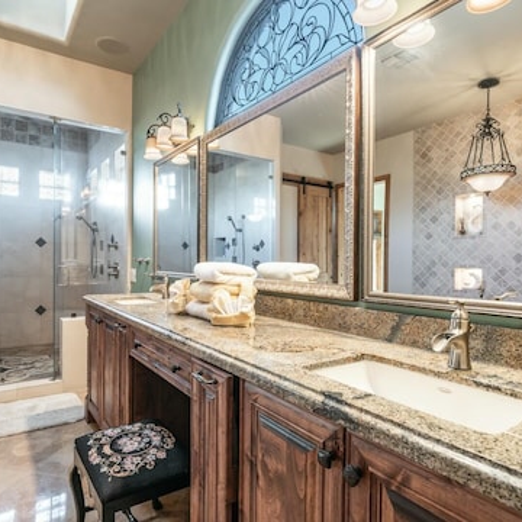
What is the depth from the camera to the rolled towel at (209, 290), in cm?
177.6
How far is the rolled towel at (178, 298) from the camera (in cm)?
193.3
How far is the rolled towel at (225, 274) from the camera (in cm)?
180.5
